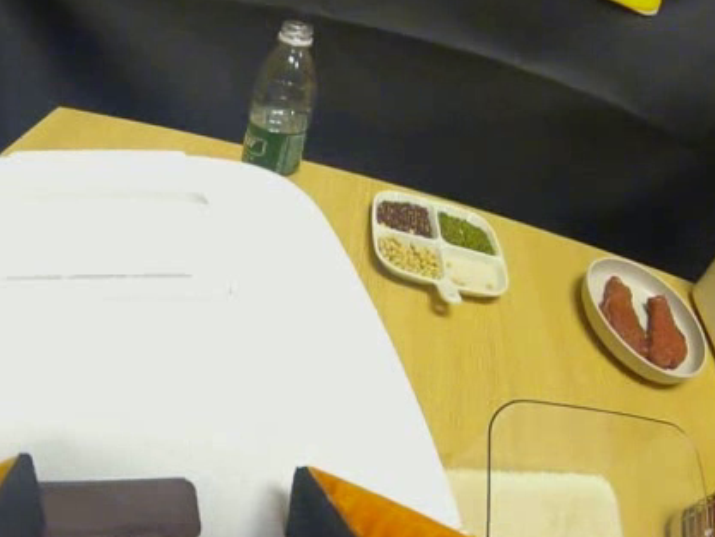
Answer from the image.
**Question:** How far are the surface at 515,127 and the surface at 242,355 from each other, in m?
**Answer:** approximately 0.632 m

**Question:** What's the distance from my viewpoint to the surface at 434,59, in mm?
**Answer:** approximately 656 mm

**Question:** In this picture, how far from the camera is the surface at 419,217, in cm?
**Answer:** approximately 59.1 cm

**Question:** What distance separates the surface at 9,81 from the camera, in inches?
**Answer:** approximately 24.3 in

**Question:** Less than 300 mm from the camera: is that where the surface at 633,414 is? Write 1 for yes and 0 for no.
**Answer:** 0

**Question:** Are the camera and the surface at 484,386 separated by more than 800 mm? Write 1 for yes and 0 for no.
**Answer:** 0

